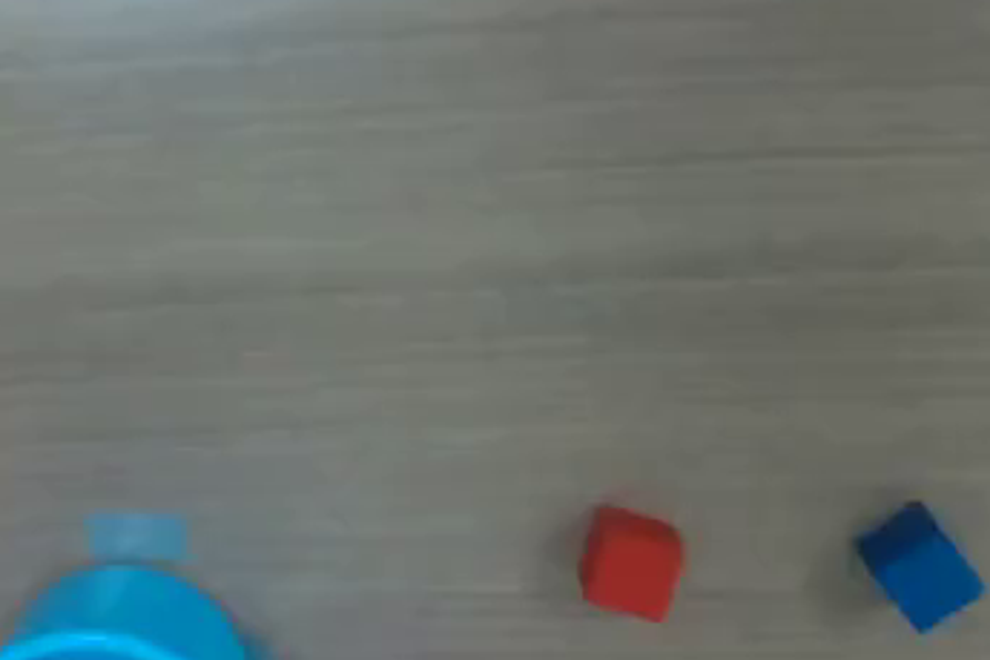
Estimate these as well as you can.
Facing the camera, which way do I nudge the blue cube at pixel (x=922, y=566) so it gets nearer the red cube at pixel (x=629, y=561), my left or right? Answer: right
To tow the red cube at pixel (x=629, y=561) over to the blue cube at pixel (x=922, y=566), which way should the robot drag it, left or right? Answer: right
